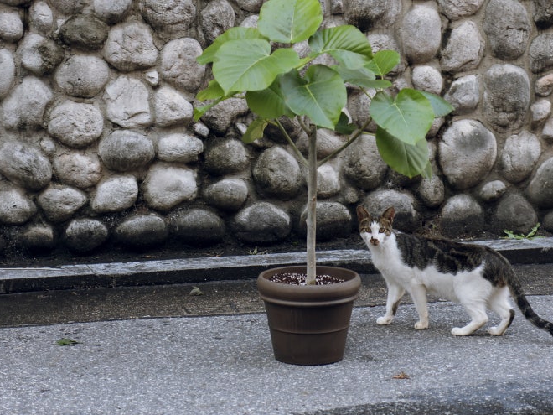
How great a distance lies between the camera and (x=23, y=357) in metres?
7.78

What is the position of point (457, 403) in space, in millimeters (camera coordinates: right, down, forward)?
(763, 825, 6544)

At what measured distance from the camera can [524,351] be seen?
7930 mm

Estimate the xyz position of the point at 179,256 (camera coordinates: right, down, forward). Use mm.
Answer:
(-705, 360, 11324)

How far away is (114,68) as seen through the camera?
36.2ft

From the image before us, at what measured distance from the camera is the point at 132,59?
431 inches

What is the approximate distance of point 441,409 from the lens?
6.43m

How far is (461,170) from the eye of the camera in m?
12.0

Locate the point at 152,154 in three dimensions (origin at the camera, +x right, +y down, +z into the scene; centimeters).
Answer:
(-89, -38, 1113)

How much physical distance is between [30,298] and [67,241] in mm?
1171

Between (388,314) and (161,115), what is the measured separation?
291 centimetres

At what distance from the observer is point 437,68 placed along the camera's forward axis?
12.0 meters

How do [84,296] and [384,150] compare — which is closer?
[384,150]

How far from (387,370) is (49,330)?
219cm

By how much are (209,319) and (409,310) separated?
51.6 inches

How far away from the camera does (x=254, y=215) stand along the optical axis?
11.5 m

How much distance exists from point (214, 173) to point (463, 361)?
4.15 metres

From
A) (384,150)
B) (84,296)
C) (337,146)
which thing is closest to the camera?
(384,150)

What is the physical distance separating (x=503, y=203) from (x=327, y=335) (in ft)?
16.3

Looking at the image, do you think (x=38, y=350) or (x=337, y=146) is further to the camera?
(x=337, y=146)

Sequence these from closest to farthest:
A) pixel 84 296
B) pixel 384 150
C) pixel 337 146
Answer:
pixel 384 150
pixel 84 296
pixel 337 146

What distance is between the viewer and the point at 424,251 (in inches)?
346

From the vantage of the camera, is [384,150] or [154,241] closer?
[384,150]
